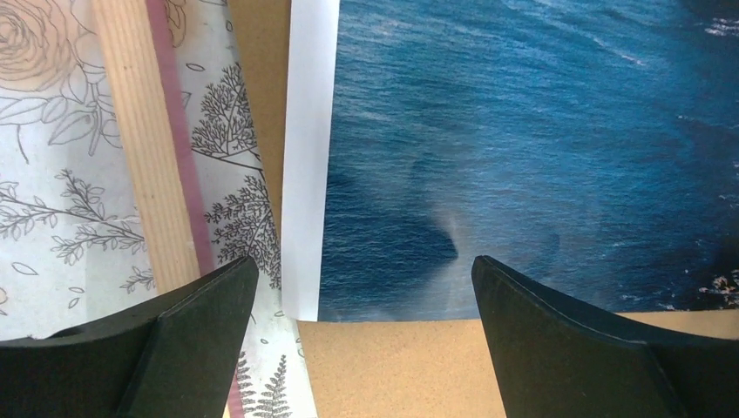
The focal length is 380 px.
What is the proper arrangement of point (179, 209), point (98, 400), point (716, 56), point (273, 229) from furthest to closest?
point (716, 56)
point (273, 229)
point (179, 209)
point (98, 400)

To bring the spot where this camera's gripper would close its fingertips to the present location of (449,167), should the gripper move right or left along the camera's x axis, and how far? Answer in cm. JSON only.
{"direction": "right", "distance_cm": 3.4}

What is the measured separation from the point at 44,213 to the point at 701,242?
0.294m

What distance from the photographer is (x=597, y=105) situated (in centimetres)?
16.2

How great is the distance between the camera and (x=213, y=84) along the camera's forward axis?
133 millimetres

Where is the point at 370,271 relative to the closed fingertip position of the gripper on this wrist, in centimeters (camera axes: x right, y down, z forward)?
(0.2, 0.5, 0.6)

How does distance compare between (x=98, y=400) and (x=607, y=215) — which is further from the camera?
(x=607, y=215)

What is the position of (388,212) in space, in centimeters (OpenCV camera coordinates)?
(0.7, 0.0, 15.2)

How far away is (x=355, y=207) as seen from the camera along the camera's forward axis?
14.8 cm

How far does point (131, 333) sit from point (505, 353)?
100 mm

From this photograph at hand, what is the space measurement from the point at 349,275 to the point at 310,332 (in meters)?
0.031

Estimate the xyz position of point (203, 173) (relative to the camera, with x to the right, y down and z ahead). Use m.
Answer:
(-0.063, -0.015, 0.140)

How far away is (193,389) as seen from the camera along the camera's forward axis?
0.096 m

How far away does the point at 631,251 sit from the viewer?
18.4cm

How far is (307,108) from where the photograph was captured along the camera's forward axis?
136 mm

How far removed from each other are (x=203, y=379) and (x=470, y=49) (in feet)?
0.474

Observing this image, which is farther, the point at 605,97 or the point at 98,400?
the point at 605,97

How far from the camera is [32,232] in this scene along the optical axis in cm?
13.2

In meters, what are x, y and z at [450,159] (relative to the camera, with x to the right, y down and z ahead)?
(0.032, -0.022, 0.153)

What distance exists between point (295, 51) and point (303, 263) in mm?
79

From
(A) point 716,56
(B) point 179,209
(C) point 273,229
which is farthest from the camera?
(A) point 716,56

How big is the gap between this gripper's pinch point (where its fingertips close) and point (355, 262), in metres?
0.006

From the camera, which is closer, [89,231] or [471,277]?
[89,231]

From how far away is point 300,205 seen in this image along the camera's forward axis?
14.3 cm

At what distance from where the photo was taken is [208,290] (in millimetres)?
104

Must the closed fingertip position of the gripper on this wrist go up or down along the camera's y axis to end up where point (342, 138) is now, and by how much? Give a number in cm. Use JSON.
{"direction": "up", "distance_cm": 4.7}

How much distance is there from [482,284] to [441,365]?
63 millimetres
